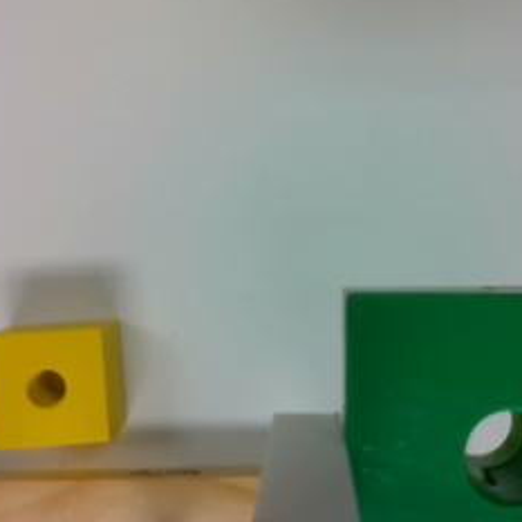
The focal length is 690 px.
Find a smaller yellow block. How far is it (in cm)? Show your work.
Position in the image: (54, 375)
Opposite edges: (50, 326), (59, 445)
Apparent size = sqrt((59 - 50)^2 + (445 - 326)^2) = 119 px
Actual size: about 5.0 cm
Depth = focal length * actual size / apparent size = 690 * 5.0 / 119 = 29.0 cm
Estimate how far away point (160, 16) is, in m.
0.295
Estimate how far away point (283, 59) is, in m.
0.300
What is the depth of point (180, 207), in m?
0.303
